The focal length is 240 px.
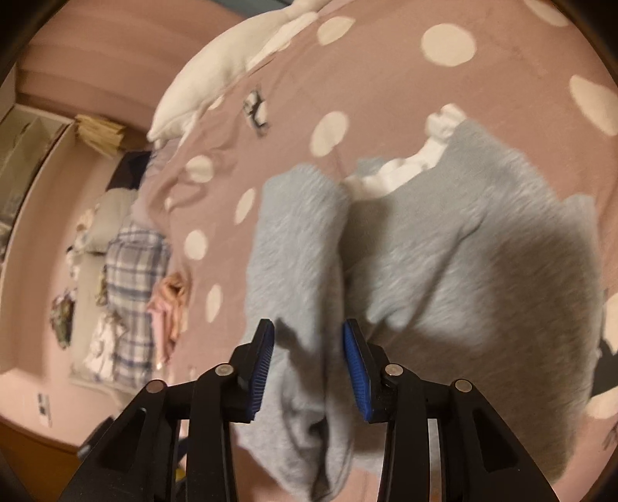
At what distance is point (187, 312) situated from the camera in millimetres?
515

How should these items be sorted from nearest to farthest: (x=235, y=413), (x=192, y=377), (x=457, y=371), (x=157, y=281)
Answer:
(x=235, y=413) → (x=457, y=371) → (x=192, y=377) → (x=157, y=281)

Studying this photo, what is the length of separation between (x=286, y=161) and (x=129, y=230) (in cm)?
98.8

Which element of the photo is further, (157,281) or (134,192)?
(134,192)

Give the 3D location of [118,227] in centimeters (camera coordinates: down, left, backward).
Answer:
(-19.7, 100.7, -94.8)

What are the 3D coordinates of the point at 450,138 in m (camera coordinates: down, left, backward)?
(-0.086, -0.097, -0.124)

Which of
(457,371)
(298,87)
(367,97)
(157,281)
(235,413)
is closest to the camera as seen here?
(235,413)

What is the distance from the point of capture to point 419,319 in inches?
5.14

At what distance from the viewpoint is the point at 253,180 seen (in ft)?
1.301

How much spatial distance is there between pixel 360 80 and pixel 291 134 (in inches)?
5.38

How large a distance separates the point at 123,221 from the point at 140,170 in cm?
33.9

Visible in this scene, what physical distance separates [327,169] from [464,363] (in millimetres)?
238

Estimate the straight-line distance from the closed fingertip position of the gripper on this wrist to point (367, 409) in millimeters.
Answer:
65

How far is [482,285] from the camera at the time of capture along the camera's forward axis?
11.0 centimetres

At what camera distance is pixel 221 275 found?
408 millimetres

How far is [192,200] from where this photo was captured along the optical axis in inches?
19.91

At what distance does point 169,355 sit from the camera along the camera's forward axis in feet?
1.758

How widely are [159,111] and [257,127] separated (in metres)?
0.361

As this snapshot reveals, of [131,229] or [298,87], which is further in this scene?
[131,229]

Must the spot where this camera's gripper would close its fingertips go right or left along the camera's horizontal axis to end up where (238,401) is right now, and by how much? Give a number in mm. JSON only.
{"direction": "left", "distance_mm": 25}

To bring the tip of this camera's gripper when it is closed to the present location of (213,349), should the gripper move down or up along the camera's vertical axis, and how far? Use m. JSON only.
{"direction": "down", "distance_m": 0.108}

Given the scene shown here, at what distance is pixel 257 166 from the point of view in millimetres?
391

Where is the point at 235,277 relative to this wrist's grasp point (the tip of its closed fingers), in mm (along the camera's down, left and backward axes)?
(-17, 117, -233)

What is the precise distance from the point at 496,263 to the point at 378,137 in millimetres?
174

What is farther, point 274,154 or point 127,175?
point 127,175

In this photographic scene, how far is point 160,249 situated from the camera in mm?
873

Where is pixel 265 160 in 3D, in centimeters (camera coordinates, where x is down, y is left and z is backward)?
(-17.8, 7.4, -37.3)
